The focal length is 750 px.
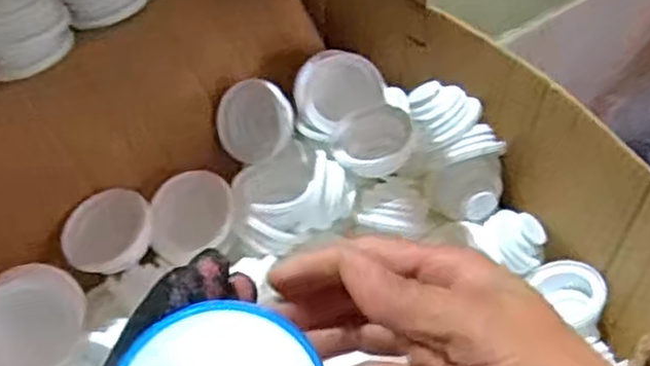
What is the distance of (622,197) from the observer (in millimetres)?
563

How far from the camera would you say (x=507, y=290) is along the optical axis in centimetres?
26.8

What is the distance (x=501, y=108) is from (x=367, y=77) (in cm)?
12.3

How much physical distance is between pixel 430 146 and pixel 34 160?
334mm

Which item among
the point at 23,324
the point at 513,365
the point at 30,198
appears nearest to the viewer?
the point at 513,365

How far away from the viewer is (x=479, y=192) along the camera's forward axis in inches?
25.82

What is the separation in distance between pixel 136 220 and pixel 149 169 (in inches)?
2.62

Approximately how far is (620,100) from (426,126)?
326 mm

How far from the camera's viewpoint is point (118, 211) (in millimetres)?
620

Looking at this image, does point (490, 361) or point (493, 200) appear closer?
point (490, 361)

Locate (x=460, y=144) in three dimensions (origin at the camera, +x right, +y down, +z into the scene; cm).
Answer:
(11.6, -3.3, 63.9)

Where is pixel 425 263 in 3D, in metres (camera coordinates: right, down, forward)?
(0.039, 0.031, 0.289)

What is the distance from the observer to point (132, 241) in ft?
2.048

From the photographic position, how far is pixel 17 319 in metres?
0.570

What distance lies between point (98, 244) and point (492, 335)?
1.430ft

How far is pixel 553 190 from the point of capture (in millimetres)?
630

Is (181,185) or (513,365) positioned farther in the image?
(181,185)

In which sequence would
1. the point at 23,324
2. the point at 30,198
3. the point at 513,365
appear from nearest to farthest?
the point at 513,365, the point at 23,324, the point at 30,198

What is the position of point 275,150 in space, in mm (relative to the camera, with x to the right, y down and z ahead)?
(-44, -29, 669)

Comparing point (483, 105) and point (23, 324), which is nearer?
point (23, 324)

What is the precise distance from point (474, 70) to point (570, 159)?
0.383 ft

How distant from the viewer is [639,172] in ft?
1.776

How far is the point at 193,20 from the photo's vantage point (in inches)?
26.67
